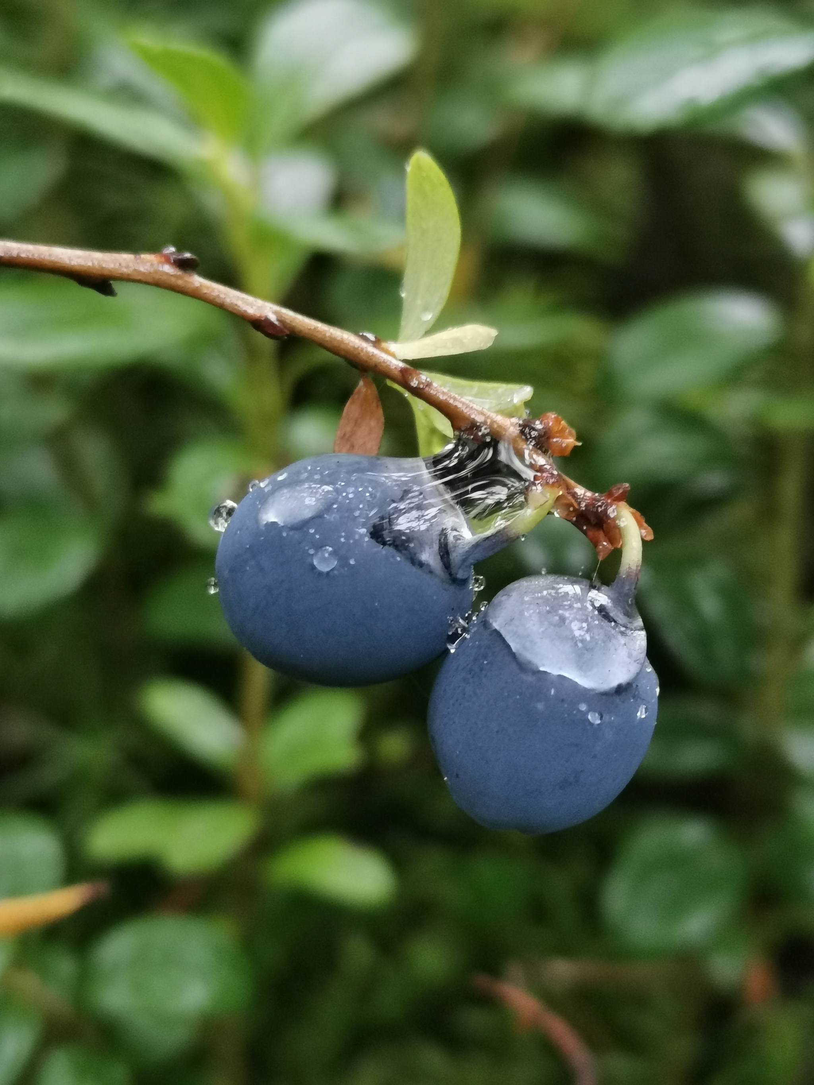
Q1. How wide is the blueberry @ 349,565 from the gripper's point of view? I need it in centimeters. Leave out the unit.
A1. 0.9

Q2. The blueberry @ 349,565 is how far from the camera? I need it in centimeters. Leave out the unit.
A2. 5.5

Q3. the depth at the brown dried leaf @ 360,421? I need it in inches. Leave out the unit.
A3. 2.4

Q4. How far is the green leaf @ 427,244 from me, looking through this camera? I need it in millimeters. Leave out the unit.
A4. 62

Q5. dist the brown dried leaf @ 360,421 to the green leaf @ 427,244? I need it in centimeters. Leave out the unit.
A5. 0.8

